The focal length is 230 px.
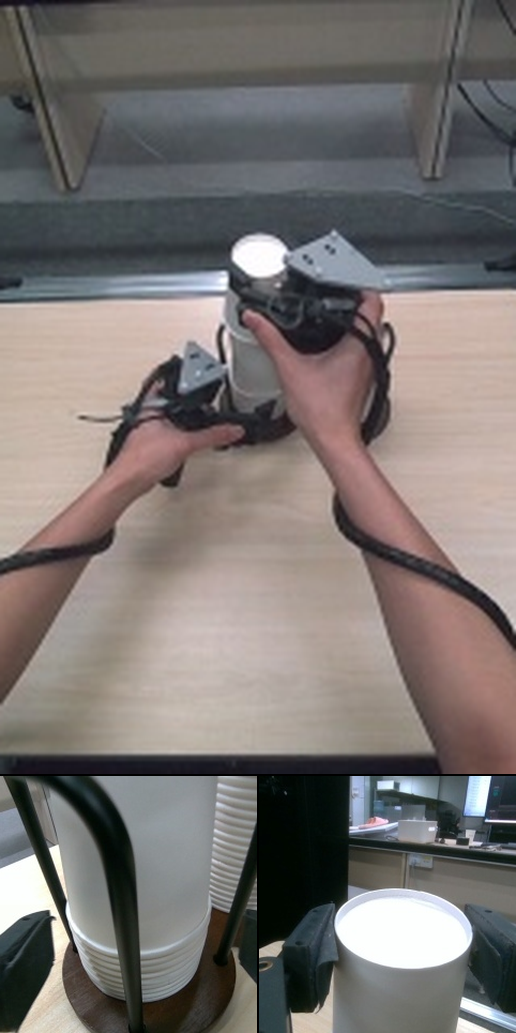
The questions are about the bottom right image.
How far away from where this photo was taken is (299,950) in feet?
0.218

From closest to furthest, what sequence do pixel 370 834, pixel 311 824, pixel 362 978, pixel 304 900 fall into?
pixel 362 978 → pixel 311 824 → pixel 304 900 → pixel 370 834

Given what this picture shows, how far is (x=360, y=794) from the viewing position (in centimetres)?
465.8

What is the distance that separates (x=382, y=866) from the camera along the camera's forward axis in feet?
5.959

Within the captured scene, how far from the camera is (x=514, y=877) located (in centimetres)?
137.2

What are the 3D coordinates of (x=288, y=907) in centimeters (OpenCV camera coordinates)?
(-65.9, 1.8, 151.8)

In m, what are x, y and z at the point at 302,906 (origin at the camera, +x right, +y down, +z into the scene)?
(-0.549, 0.011, 1.476)

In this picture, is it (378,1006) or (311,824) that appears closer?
(378,1006)

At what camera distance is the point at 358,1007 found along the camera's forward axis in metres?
0.080

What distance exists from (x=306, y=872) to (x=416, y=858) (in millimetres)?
754

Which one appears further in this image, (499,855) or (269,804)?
(269,804)

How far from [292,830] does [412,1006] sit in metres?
1.436

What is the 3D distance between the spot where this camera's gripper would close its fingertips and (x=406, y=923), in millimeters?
21

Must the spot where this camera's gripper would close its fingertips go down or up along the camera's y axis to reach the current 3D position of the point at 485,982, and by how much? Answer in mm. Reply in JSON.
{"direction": "down", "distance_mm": 21}

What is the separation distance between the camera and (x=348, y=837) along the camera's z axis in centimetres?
131.9

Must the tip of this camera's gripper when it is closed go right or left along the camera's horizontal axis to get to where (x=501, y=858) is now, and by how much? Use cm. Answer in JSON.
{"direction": "right", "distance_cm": 46.0}

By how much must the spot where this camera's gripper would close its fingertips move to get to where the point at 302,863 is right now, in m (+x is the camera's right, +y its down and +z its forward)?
(-0.506, -0.249, 1.237)

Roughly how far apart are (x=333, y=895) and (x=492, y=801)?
1.263 m

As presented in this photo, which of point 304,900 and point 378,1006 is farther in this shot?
point 304,900

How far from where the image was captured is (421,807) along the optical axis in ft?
14.342

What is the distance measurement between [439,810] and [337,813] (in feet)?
11.068

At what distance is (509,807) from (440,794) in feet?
9.344

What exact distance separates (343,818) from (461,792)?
10.955 feet

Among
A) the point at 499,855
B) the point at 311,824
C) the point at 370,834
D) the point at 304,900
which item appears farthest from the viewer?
the point at 370,834

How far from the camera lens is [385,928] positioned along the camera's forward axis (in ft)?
0.290

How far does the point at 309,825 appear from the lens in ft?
4.127

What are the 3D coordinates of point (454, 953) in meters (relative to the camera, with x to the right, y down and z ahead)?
(0.022, 0.016, 0.079)
